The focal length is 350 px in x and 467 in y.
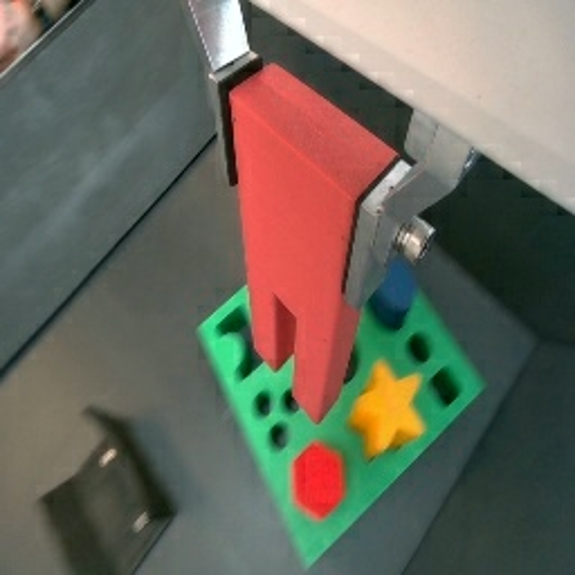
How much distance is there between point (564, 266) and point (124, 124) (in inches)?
22.33

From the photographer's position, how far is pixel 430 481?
0.39 metres

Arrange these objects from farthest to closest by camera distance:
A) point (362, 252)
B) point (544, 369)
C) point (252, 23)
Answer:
1. point (252, 23)
2. point (544, 369)
3. point (362, 252)

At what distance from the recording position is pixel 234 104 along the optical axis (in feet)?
0.44

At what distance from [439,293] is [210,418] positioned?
1.042 feet

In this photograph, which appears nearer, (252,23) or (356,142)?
(356,142)

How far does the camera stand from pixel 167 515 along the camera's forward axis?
1.280 feet

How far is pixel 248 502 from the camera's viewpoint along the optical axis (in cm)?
41.0

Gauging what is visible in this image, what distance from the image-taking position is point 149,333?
48.8 centimetres

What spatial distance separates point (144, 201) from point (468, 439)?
0.50 meters

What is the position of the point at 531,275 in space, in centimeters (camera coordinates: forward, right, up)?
(38.4, 27.6, 1.0)

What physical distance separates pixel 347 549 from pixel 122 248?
43.6 centimetres

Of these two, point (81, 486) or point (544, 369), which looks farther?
point (81, 486)

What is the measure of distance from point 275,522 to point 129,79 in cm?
49.4

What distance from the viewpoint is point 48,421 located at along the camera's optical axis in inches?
18.47

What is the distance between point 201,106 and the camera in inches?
21.74

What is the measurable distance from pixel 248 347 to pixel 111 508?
0.721 ft

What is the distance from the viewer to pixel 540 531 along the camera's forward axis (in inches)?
12.19

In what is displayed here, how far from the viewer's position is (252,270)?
0.19 metres

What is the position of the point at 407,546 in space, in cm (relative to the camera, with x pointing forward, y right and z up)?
(37.6, 13.7, -21.1)

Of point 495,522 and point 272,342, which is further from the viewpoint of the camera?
point 495,522

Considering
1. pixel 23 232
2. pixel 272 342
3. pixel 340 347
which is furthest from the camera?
pixel 23 232

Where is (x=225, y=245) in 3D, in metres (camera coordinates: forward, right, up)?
(0.512, -0.081, 0.046)
